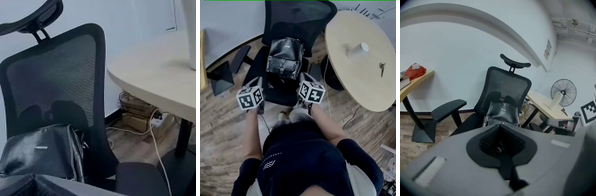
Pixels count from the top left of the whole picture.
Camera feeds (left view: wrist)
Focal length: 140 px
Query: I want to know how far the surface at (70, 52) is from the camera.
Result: Roughly 51.6 cm.
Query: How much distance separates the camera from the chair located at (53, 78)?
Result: Roughly 50.5 cm.
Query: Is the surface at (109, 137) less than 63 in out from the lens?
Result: Yes.
